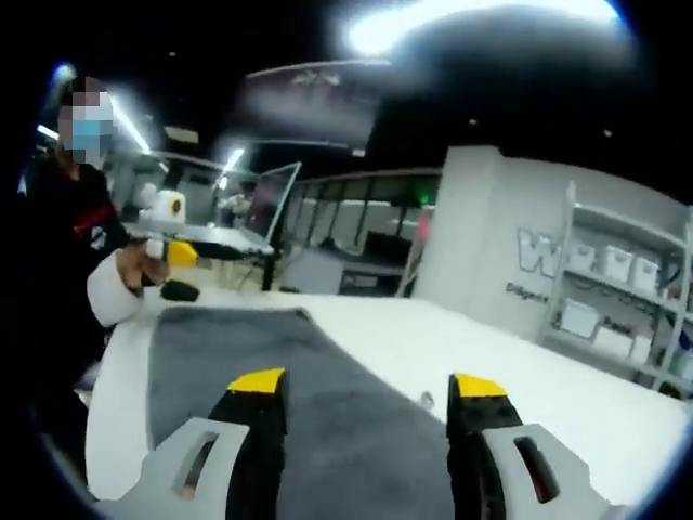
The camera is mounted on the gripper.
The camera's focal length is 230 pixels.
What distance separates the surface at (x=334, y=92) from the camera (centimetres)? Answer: 52.5 centimetres
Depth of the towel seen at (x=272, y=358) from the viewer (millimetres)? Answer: 315 millimetres
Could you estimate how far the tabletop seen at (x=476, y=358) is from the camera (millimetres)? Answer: 509 millimetres
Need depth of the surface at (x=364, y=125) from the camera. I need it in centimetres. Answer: 52.3 centimetres
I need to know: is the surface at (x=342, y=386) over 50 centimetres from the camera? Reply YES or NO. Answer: NO
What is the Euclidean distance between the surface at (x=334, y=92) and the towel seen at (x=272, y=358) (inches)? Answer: 27.0 inches
